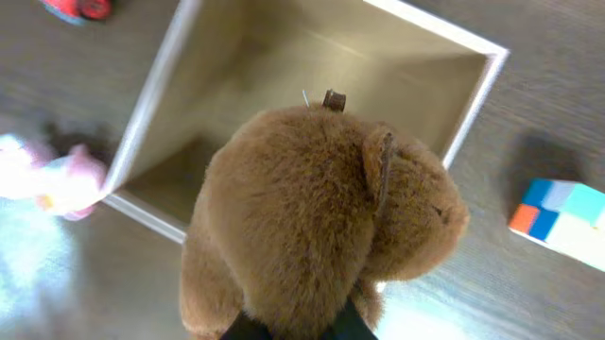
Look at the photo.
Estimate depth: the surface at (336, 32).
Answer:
0.271 meters
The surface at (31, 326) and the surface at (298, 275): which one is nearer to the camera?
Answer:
the surface at (298, 275)
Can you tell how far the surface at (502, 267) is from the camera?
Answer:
0.274 meters
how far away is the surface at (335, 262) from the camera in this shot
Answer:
0.072 meters
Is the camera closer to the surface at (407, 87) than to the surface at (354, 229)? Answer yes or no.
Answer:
no
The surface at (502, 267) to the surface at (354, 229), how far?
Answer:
0.271 meters
